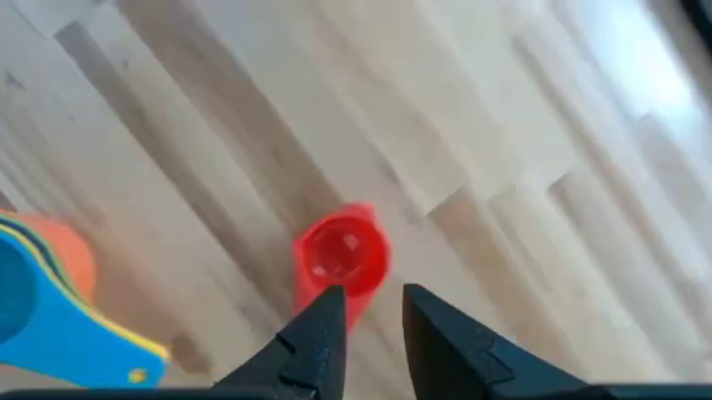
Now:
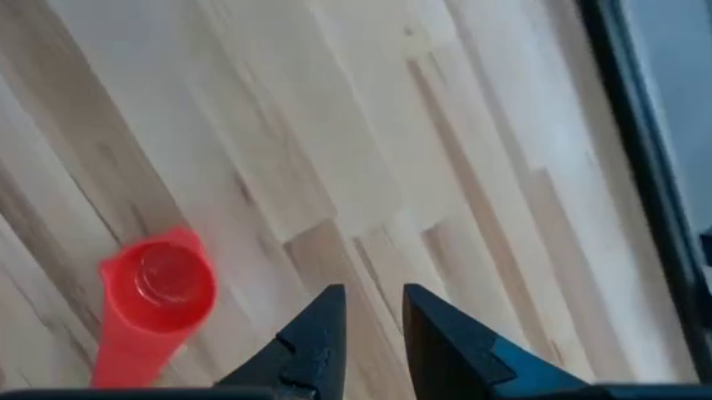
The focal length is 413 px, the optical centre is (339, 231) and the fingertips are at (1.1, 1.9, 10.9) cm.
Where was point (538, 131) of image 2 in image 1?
[636, 81]
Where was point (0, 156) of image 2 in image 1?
[197, 172]
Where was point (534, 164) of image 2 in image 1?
[638, 112]
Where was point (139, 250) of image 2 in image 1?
[323, 226]
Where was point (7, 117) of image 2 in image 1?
[200, 140]
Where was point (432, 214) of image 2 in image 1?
[555, 169]
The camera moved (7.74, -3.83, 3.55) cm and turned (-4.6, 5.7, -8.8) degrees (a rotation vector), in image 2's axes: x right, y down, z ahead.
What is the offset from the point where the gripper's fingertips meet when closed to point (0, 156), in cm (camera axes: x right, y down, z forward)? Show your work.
Same point in image 1: (197, 172)
Lens distortion: small
Without the rotation = (197, 172) rotated by (4.6, -5.7, 8.8) degrees = (161, 109)
Shift in x = 161 - 0 = 161 px
Pixels from centre = 161 - 339 = -178 px
Depth = (focal length × move right - pixels from centre × move ahead) / shift = (413 × 7.74 - (-178) × 3.55) / 161 = (3196.62 - (-631.9)) / 161 = 3828.52 / 161 = 23.8 cm
Right of the camera ≈ -19.9 cm
Down from the camera ≈ -4.4 cm
From the fingertips = (right, down, depth) - fingertips = (-19.9, -4.4, 23.8) - (1.1, 1.9, 10.9) = (-21.0, -6.3, 12.9) cm
Is that point where the fingertips would close? no
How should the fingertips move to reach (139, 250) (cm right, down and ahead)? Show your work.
Same point in image 1: (323, 226)
Lens distortion: small
Without the rotation = (323, 226) rotated by (4.6, -5.7, 8.8) degrees = (285, 187)
Shift in x = 285 - 139 = 146 px
Pixels from centre = 285 - 339 = -54 px
Depth = (focal length × move right - pixels from centre × move ahead) / shift = (413 × 7.74 - (-54) × 3.55) / 146 = (3196.62 - (-191.7)) / 146 = 3388.32 / 146 = 23.2 cm
Right of the camera ≈ -11.4 cm
Down from the camera ≈ 1.1 cm
From the fingertips = (right, down, depth) - fingertips = (-11.4, 1.1, 23.2) - (1.1, 1.9, 10.9) = (-12.5, -0.8, 12.3) cm
Is that point where the fingertips would close? no
